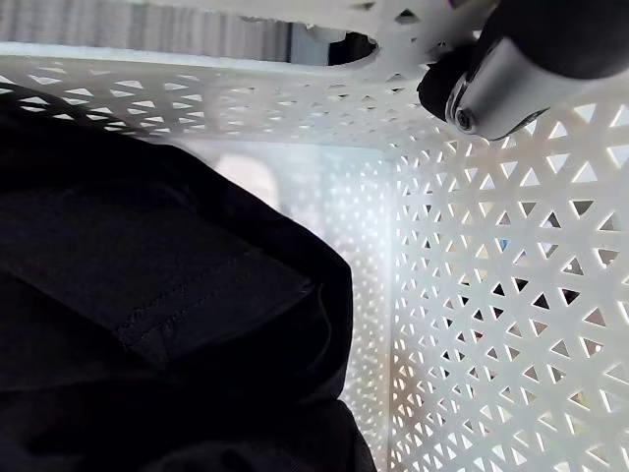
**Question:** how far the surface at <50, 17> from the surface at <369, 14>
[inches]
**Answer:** 3.3 in

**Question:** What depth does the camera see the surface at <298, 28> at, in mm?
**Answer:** 71 mm

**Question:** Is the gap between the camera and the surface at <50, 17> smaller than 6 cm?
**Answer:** no

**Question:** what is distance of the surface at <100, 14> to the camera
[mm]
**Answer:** 76 mm

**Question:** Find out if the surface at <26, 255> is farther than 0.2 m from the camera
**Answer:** no

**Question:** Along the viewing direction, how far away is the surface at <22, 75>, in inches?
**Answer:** 2.9 in

